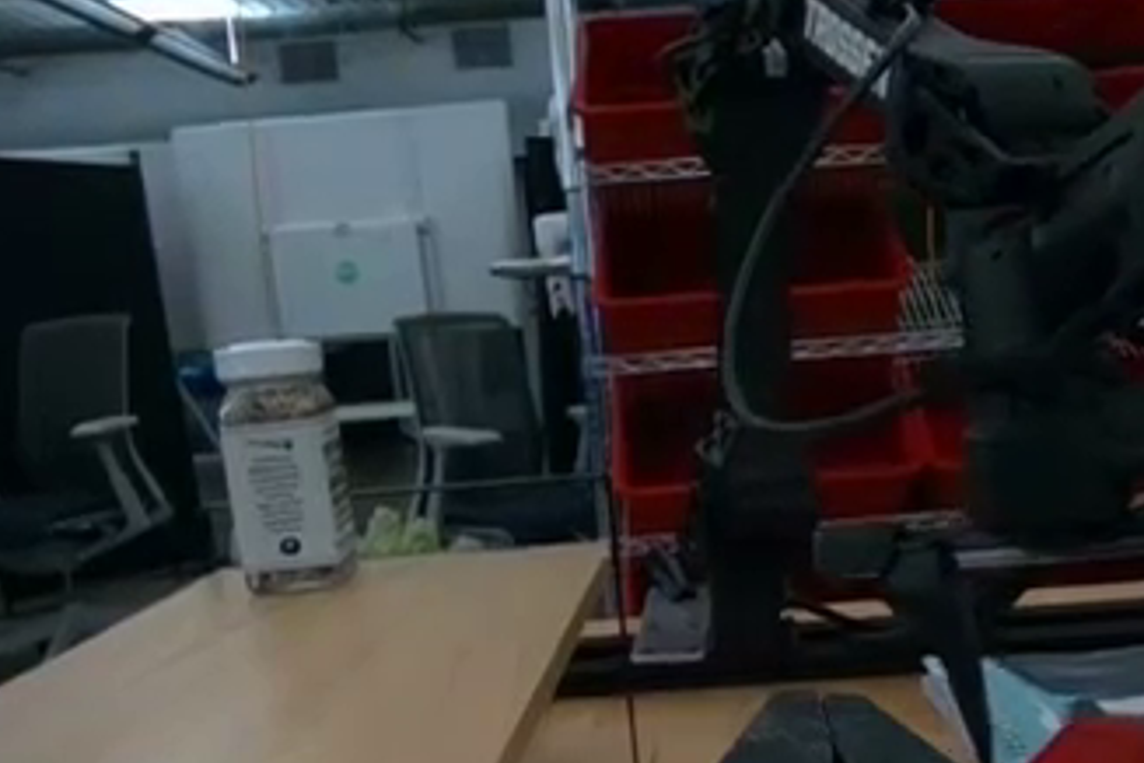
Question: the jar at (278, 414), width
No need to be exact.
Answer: 4 cm

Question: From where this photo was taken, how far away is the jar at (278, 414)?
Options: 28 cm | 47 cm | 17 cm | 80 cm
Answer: 47 cm

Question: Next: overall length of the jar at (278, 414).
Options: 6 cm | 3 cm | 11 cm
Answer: 11 cm

